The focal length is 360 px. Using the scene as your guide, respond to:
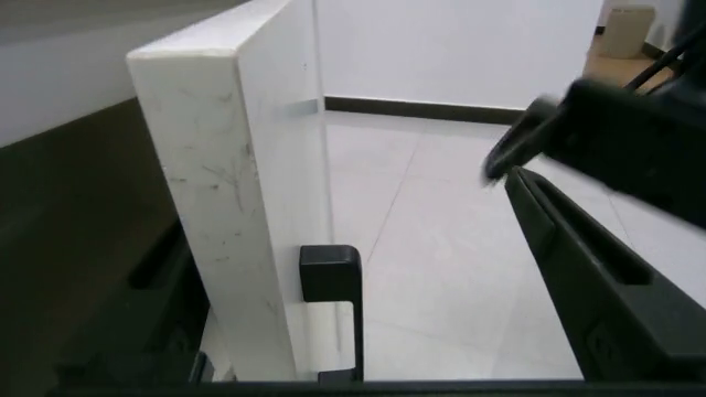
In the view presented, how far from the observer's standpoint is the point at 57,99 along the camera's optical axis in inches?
7.73

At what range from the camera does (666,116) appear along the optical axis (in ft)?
0.558

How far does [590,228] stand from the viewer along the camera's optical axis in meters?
0.094

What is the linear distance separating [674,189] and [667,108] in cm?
4.0

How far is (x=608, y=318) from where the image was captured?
0.258ft

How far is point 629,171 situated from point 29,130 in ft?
1.036

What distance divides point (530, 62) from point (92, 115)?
120.3cm

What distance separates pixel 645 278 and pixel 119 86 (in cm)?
27.7

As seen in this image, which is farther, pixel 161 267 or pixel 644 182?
pixel 644 182

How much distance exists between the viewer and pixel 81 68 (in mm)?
205

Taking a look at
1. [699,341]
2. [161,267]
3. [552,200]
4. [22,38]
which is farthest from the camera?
[22,38]

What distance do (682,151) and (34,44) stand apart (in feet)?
1.065

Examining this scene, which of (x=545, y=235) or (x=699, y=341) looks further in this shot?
(x=545, y=235)

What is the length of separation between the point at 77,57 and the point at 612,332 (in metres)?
0.269

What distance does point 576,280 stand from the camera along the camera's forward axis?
9.0cm

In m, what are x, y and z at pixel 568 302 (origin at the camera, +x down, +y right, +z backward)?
(0.026, 0.058, -0.094)

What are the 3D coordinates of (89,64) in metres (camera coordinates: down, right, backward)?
(-0.082, -0.152, -0.209)

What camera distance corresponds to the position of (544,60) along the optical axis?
108.9cm

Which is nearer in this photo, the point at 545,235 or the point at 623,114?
the point at 545,235

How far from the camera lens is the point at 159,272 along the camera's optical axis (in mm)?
87

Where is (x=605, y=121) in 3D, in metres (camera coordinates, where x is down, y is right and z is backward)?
(-0.043, 0.135, -0.187)

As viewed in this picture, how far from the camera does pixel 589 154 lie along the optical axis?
7.80 inches

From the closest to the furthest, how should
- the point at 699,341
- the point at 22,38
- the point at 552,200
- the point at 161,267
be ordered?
the point at 699,341
the point at 161,267
the point at 552,200
the point at 22,38
